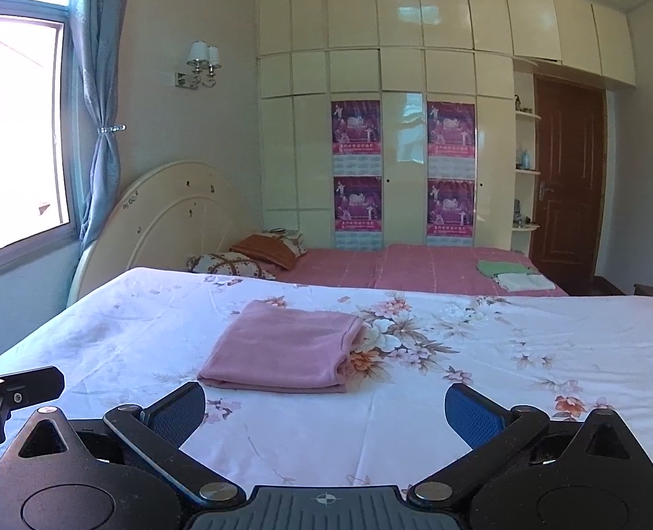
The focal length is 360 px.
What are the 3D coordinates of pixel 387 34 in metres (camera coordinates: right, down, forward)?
(0.474, -1.843, 2.472)

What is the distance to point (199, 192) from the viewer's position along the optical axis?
195.6cm

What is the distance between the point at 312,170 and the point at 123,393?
2.59 meters

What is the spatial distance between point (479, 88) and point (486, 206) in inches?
37.88

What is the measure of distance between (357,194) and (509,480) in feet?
9.59

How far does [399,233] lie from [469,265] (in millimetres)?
1002

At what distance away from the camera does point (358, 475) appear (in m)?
0.37

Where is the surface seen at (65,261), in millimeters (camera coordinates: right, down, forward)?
(-962, -36, 1108)

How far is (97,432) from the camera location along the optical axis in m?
0.07

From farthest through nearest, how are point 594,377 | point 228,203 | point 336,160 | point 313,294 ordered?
point 336,160 → point 228,203 → point 313,294 → point 594,377

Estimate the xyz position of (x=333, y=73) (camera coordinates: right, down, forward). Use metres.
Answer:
(0.057, -1.536, 2.640)

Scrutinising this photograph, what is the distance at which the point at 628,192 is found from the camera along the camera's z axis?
249.2 centimetres

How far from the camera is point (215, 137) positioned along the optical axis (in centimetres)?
219.0

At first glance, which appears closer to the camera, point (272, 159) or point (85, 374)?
point (85, 374)

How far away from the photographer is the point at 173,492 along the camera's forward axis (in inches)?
1.97

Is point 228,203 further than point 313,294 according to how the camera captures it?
Yes

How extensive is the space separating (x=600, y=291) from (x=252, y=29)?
3915 mm

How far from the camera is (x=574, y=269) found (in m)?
3.12

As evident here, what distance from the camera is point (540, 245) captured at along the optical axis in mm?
3112

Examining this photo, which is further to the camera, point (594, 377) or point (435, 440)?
point (594, 377)

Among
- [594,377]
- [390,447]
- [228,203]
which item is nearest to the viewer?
[390,447]

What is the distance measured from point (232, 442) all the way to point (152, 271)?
793mm

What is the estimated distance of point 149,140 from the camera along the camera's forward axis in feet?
5.08
